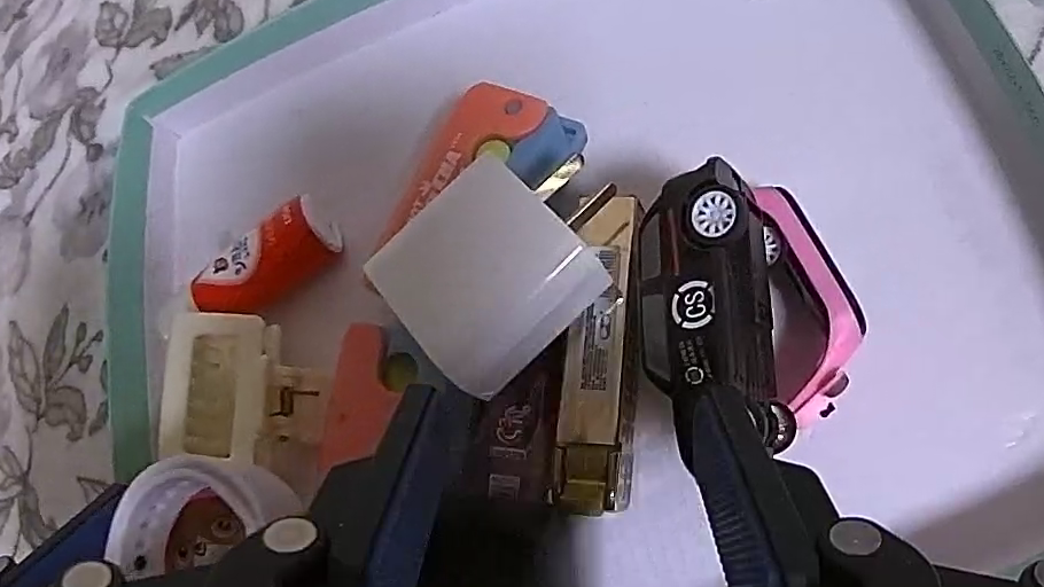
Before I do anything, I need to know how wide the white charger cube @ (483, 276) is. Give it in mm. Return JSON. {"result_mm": 41}
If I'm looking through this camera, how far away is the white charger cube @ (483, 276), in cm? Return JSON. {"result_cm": 15}
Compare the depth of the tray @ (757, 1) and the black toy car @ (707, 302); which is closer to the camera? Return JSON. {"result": "black toy car"}
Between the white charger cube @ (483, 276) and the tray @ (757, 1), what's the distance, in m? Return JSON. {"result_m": 0.13}
